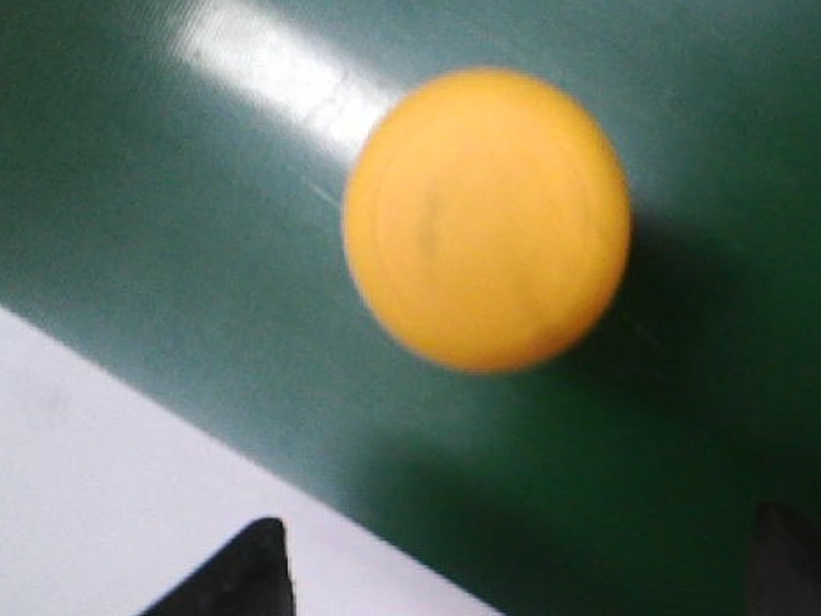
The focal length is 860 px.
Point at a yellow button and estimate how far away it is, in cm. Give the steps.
Pixel: (488, 218)
Edge pixels: (421, 355), (554, 89)
Apparent size = √((554 − 421)² + (355 − 89)²) = 297 px
Actual size ≈ 4.0 cm
Depth = focal length × actual size / apparent size = 860 × 4.0 / 297 = 11.6 cm
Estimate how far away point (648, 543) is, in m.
0.192
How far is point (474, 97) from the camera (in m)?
0.112
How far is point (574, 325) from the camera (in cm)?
11.4
